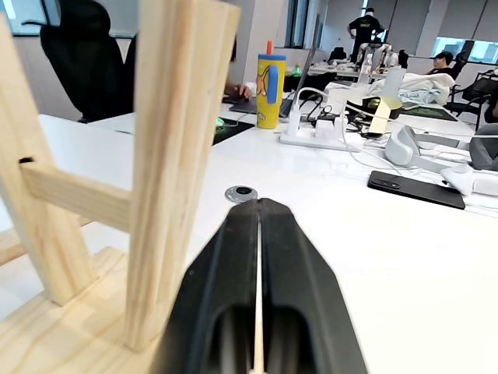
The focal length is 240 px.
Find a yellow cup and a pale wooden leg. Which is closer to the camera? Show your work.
Yellow cup: at (270, 78), depth ~ 66.3 cm
Pale wooden leg: at (47, 229), depth ~ 16.2 cm
Depths: 16.2 < 66.3
Answer: pale wooden leg
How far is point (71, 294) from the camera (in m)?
0.20
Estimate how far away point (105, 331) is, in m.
0.18
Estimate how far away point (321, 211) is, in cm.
34.2
